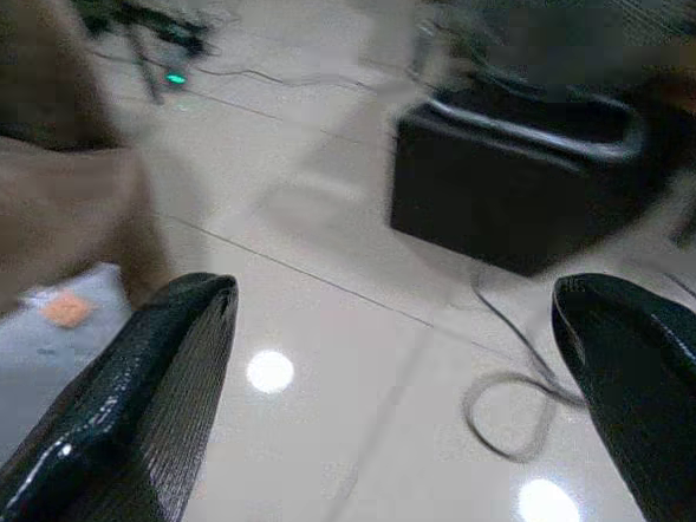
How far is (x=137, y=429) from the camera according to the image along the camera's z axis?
6.0 centimetres

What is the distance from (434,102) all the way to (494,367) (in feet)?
1.773

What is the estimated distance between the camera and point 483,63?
93.7 cm

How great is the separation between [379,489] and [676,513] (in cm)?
78.8

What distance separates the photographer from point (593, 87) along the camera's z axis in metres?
0.835

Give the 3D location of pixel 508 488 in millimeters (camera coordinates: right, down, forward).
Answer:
(259, 367, 780)

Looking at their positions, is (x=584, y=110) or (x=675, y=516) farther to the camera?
(x=584, y=110)

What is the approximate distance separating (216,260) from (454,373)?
0.592m

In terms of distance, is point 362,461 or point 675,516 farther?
point 362,461

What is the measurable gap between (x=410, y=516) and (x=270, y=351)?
390 mm

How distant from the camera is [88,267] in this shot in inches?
28.29

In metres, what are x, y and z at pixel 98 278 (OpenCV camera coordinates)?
(-0.341, 0.023, 0.662)

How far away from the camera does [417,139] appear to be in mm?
972

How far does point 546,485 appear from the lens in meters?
0.782

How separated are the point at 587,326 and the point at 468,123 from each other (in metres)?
0.906

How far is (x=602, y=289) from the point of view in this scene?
8.6 cm

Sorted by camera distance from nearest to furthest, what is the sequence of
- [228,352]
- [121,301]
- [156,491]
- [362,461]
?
[156,491] → [228,352] → [121,301] → [362,461]

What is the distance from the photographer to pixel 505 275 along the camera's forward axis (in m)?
1.077

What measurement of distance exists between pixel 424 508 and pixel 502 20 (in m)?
0.836

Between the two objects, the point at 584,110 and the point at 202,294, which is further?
the point at 584,110

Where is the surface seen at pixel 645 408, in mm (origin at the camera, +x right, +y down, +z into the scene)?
(46, 23, 74)

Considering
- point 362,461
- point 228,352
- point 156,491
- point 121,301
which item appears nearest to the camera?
point 156,491

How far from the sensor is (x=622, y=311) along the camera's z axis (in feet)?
0.258
